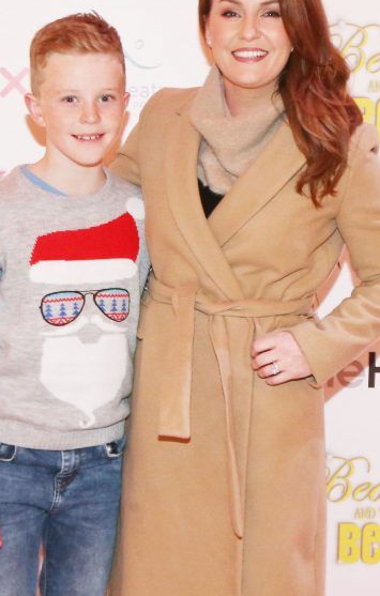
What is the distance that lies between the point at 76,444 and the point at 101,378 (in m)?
0.14

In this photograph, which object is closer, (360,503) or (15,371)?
(15,371)

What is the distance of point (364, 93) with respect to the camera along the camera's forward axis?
2.51 meters

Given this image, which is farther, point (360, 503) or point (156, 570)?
point (360, 503)

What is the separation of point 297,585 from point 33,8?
142 centimetres

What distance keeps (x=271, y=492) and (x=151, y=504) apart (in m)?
0.23

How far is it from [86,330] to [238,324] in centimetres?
29

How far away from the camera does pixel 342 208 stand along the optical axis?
2029 millimetres

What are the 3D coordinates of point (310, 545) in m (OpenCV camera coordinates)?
(0.24, 0.49, 2.07)

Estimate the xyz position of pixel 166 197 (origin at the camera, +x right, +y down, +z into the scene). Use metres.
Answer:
(-0.05, -0.19, 2.04)

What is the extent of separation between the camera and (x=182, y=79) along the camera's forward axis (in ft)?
8.22

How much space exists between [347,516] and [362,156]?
1.01 m

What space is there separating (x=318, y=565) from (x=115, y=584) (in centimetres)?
42

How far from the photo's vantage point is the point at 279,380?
1.97 m

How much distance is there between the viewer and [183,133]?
81.8 inches

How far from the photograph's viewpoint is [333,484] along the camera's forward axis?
260cm

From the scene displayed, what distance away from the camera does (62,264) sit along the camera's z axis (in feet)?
6.38

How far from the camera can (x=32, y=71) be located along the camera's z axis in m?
2.00

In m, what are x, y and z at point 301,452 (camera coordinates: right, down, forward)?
(0.22, 0.30, 2.04)

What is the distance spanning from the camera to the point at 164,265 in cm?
205
